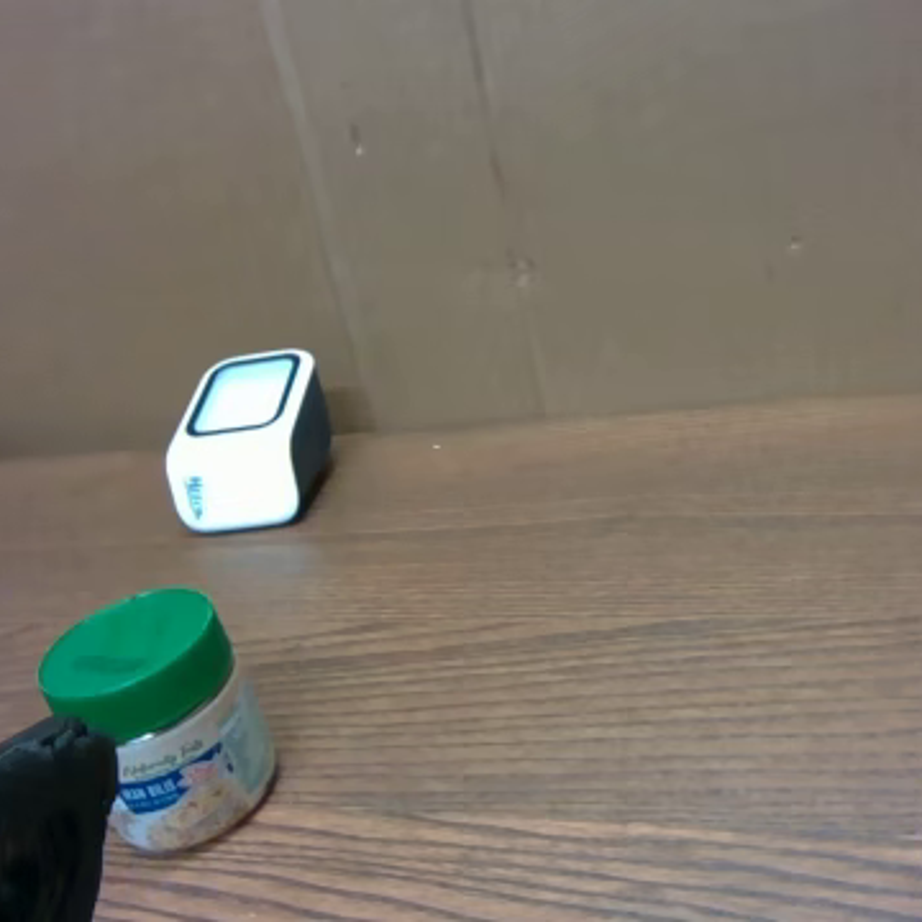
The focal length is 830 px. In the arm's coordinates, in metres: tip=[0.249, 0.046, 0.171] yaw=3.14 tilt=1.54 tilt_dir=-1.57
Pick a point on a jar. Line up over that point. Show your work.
Jar: at (144, 677)
Where the gripper would land: below the picture
Gap right in the picture ≈ -0.160 m
Gap up in the picture ≈ 0.158 m
Picture right, in the arm's axes = (cos(yaw), sin(yaw)) = (cos(3.14), sin(3.14)) = (-1.000, 0.002)
Picture up, in the arm's axes = (-sin(yaw), cos(yaw)) = (-0.002, -1.000)
Move = gap right × picture right + gap up × picture up = -0.160 × (-1.000, 0.002) + 0.158 × (-0.002, -1.000) = (0.160, -0.158) m
New position = tip + move = (0.249, 0.046) + (0.160, -0.158) = (0.409, -0.112) m
Distance to move = √(0.160² + (-0.158)²) = 0.225 m
Lined up before the move (within 0.02 m)? 0.225 ≥ 0.02, so no
